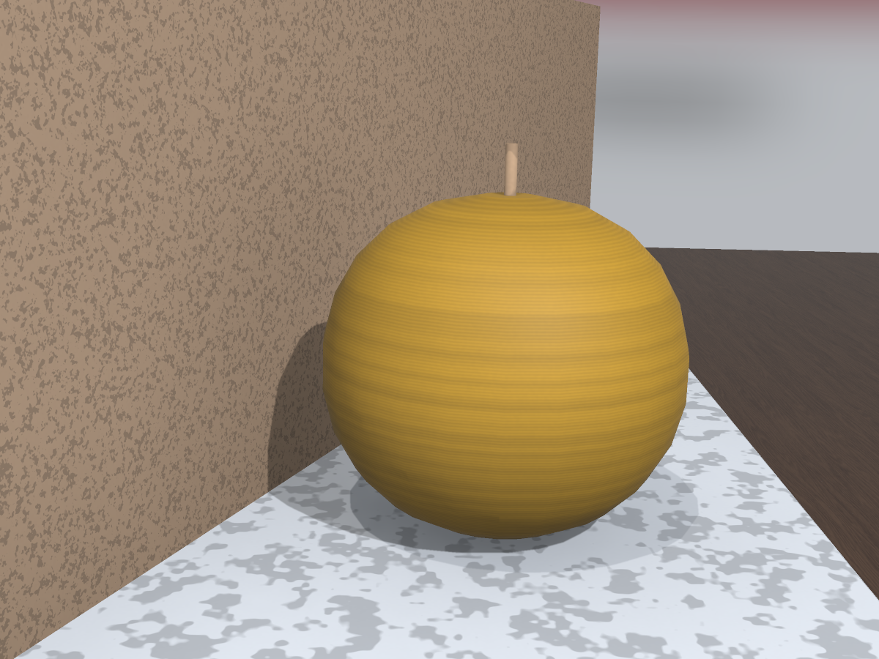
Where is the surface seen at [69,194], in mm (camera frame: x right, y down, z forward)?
(-59, -22, 185)

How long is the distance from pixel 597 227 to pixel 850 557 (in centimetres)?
176.7

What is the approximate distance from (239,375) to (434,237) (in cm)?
5.6

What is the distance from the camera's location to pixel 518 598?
209 millimetres

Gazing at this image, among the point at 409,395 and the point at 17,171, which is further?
the point at 409,395

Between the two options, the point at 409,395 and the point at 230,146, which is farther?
the point at 230,146

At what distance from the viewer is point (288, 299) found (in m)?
0.258

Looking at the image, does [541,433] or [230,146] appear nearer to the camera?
[541,433]

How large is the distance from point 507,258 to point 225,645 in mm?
82

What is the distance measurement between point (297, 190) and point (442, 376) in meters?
0.073

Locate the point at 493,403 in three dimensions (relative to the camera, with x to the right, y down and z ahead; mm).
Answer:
(9, 13, 202)

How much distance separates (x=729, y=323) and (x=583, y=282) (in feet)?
11.256

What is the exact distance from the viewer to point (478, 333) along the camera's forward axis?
20.2cm

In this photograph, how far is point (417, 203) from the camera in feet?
1.059

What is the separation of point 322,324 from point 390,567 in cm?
7.4

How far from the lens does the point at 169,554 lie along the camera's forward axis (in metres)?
0.223

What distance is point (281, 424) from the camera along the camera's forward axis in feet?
0.856

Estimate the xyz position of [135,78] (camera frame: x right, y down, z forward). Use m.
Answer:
(-0.052, -0.043, 0.198)

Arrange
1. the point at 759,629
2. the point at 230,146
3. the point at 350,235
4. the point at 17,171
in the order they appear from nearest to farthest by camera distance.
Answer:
the point at 17,171 → the point at 759,629 → the point at 230,146 → the point at 350,235

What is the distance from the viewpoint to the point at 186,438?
0.225 meters

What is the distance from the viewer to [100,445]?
200 millimetres

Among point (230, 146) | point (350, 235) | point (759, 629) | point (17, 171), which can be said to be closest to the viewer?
point (17, 171)

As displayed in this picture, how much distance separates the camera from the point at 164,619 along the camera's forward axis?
19.8cm
